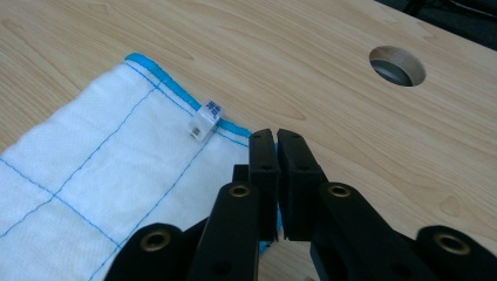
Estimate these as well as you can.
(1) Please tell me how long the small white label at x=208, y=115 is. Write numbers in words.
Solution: two centimetres
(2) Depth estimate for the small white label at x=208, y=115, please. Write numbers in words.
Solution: fifteen centimetres
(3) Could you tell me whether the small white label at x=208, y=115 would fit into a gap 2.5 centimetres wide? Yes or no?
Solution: yes
